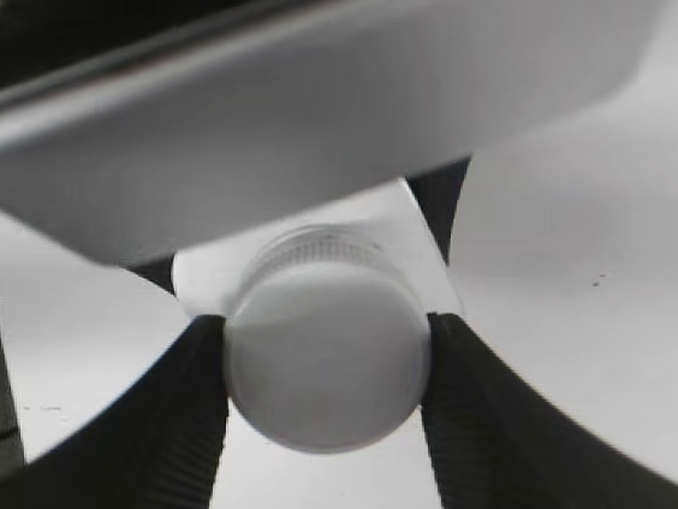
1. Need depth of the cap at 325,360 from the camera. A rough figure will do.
11 cm.
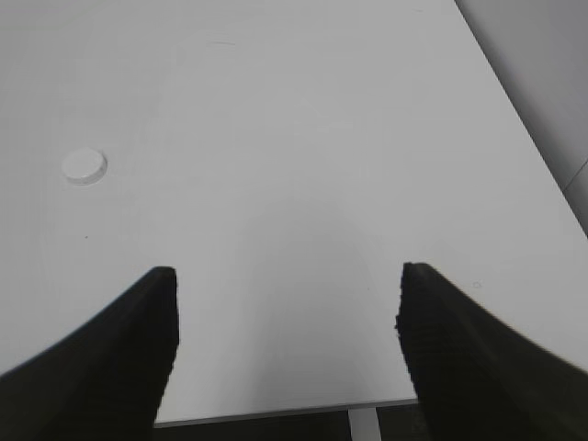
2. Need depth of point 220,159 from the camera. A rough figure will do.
47 cm.
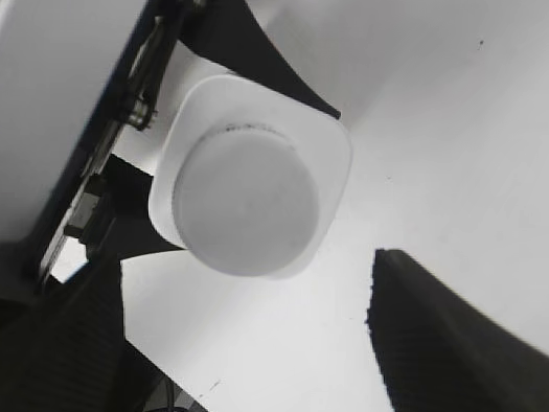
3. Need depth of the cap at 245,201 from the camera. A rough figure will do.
14 cm.
